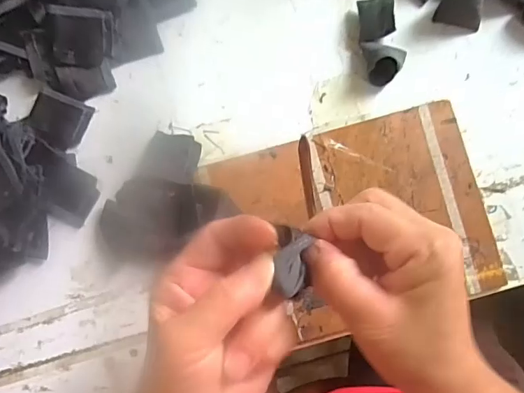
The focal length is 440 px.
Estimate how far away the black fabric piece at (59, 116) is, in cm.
42.4
